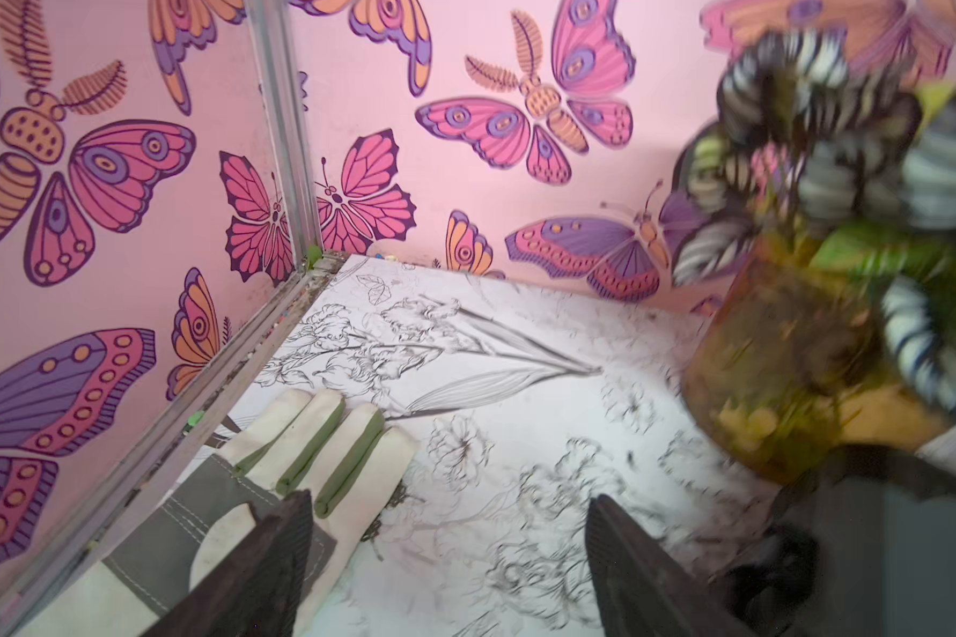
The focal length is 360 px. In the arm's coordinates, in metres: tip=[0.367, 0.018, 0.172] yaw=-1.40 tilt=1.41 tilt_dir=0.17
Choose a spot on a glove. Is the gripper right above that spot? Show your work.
Glove: pixel (298, 456)
Spot straight below the gripper: below the image
Offset right in the image ≈ -0.112 m
Offset up in the image ≈ 0.117 m
Image right, in the arm's axes = (cos(yaw), sin(yaw)) = (cos(-1.40), sin(-1.40)) = (0.170, -0.985)
Image up, in the arm's axes = (-sin(yaw), cos(yaw)) = (0.985, 0.170)
Move = offset right × image right + offset up × image up = -0.112 × (0.170, -0.985) + 0.117 × (0.985, 0.170) = (0.096, 0.130) m
Goal = tip + move = (0.367, 0.018) + (0.096, 0.130) = (0.463, 0.148) m
Distance to move = √(0.096² + 0.130²) = 0.162 m
Lined up (within 0.02 m)? 0.162 ≥ 0.02, so no
